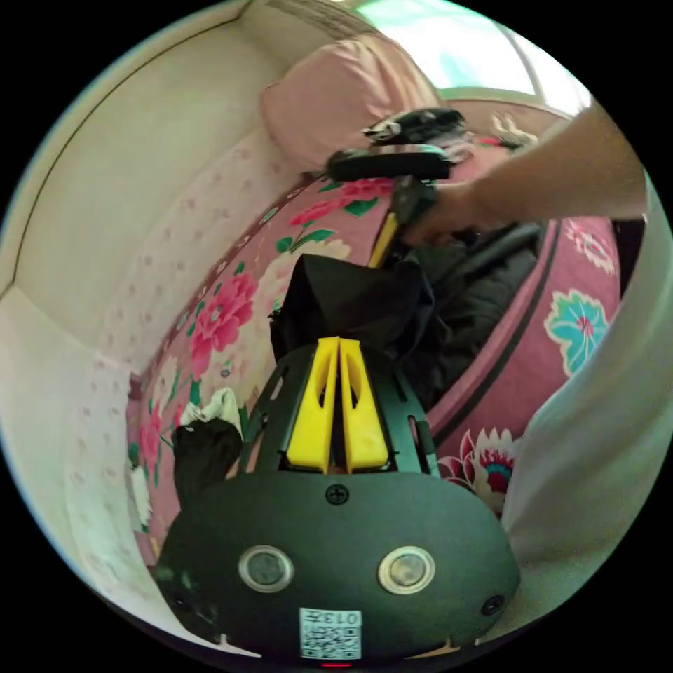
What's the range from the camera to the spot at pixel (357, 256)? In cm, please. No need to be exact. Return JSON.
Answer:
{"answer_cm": 53}
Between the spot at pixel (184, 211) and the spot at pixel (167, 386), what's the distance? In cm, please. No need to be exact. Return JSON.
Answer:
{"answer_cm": 129}
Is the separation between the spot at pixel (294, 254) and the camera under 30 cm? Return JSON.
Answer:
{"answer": false}
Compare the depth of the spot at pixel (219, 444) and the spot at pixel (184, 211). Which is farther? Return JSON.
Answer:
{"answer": "spot at pixel (184, 211)"}
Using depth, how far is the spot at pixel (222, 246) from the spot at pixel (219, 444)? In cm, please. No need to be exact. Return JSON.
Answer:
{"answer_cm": 154}
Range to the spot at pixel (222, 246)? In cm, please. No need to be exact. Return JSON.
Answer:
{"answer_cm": 135}
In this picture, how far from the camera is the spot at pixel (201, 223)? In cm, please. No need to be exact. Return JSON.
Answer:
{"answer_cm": 116}
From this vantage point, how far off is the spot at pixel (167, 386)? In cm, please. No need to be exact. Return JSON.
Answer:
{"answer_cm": 93}
